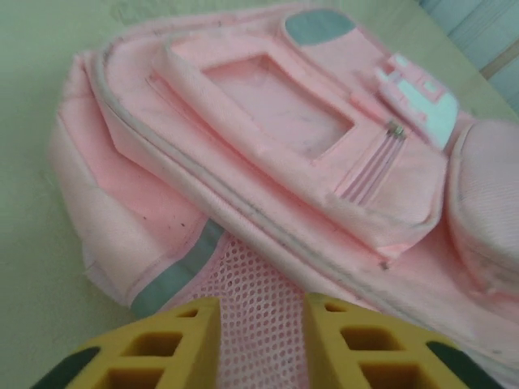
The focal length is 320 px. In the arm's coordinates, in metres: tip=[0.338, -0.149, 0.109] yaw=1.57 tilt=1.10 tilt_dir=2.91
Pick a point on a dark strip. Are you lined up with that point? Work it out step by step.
Dark strip: at (177, 275)
Going straight down, the gripper lands at: (226, 326)
Gap right in the picture ≈ -0.021 m
Gap up in the picture ≈ 0.015 m
Picture right, in the arm's axes = (cos(yaw), sin(yaw)) = (cos(1.57), sin(1.57)) = (0.001, 1.000)
Picture up, in the arm's axes = (-sin(yaw), cos(yaw)) = (-1.000, 0.001)
Move = gap right · picture right + gap up · picture up = -0.021 · (0.001, 1.000) + 0.015 · (-1.000, 0.001) = (-0.015, -0.021) m
Target = tip + move = (0.338, -0.149) + (-0.015, -0.021) = (0.323, -0.170) m
Length of the move = √((-0.015)² + (-0.021)²) = 0.026 m
Lined up (within 0.02 m)? 0.026 ≥ 0.02, so no
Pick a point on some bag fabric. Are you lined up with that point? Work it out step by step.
Bag fabric: at (128, 170)
Going straight down, the gripper lands at: (226, 326)
Gap right in the picture ≈ -0.048 m
Gap up in the picture ≈ 0.058 m
Picture right, in the arm's axes = (cos(yaw), sin(yaw)) = (cos(1.57), sin(1.57)) = (0.001, 1.000)
Picture up, in the arm's axes = (-sin(yaw), cos(yaw)) = (-1.000, 0.001)
Move = gap right · picture right + gap up · picture up = -0.048 · (0.001, 1.000) + 0.058 · (-1.000, 0.001) = (-0.058, -0.048) m
Target = tip + move = (0.338, -0.149) + (-0.058, -0.048) = (0.280, -0.197) m
Length of the move = √((-0.058)² + (-0.048)²) = 0.075 m
Lined up (within 0.02 m)? 0.075 ≥ 0.02, so no
